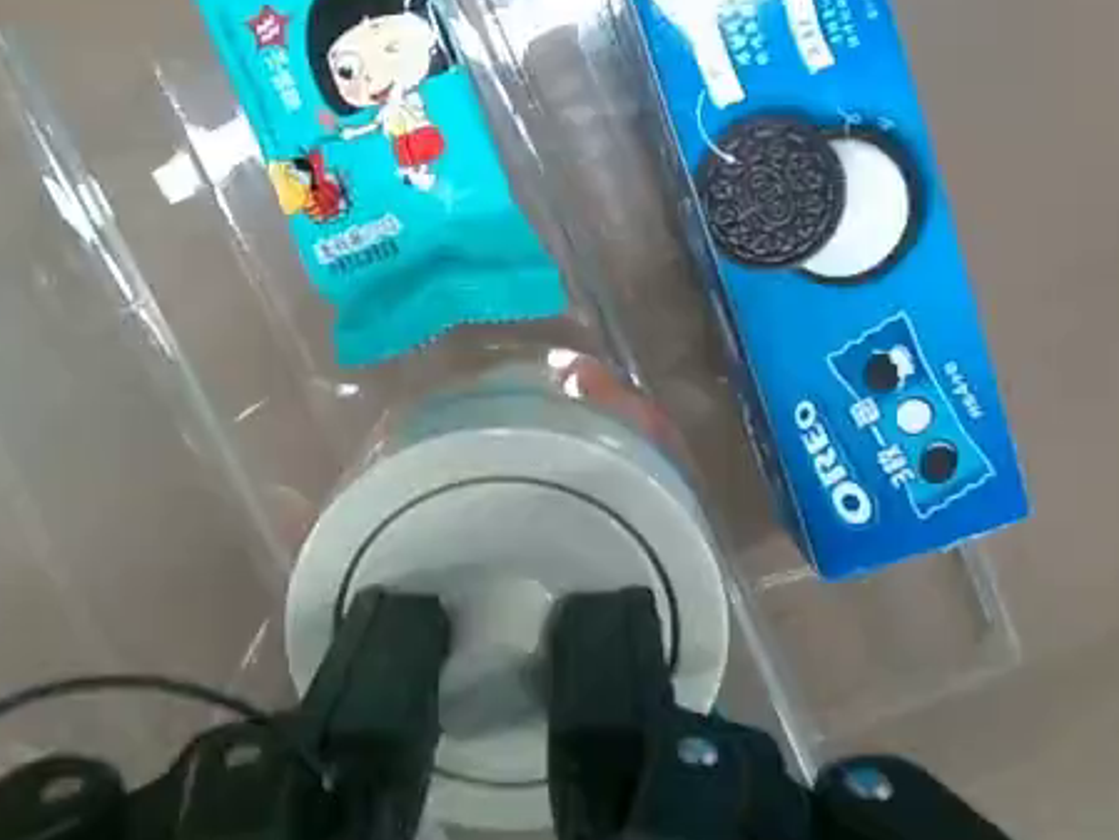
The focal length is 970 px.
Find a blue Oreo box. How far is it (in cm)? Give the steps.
Pixel: (761, 13)
Edges: (706, 267), (943, 197)
Span in pixels = sqrt((943 - 706)^2 + (267 - 197)^2) = 247 px
Real span ≈ 6.3 cm
Distance = focal length * real span / span in pixels = 970 * 6.3 / 247 = 24.7 cm
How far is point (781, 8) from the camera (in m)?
0.238
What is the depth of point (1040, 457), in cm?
35.0
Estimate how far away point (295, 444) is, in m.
0.337
